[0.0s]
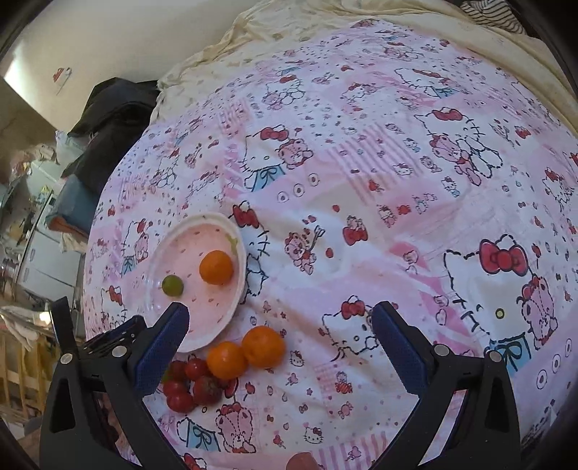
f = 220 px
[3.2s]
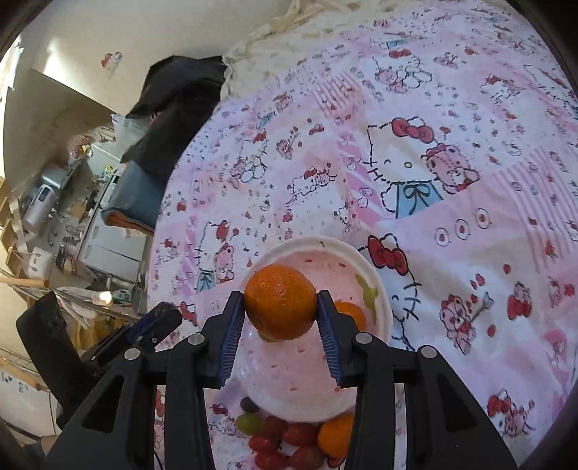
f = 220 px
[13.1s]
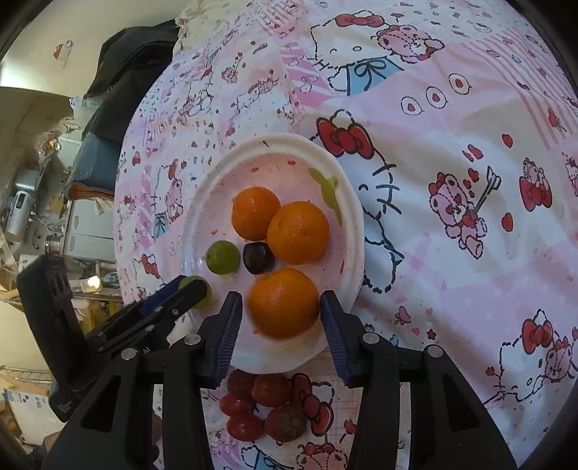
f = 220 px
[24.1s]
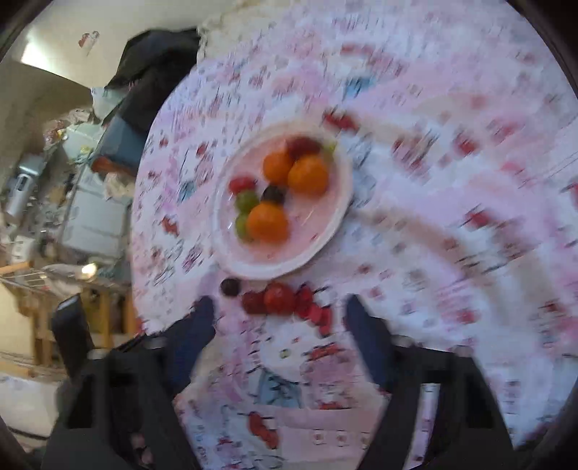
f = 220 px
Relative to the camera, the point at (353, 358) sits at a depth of 16 centimeters.
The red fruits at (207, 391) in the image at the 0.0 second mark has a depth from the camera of 19 centimeters.
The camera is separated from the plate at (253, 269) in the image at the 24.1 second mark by 23 centimeters.
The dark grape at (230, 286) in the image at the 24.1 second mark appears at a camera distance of 25 centimeters.
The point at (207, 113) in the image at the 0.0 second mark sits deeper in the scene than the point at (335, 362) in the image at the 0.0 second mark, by 35 centimeters.
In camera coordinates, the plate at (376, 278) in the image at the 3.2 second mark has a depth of 18 centimeters.
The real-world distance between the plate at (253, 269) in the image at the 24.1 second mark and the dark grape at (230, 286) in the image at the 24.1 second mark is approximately 4 centimeters.
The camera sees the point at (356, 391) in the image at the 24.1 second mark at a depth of 14 centimeters.
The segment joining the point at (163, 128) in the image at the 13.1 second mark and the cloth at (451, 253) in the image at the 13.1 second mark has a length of 47 centimeters.
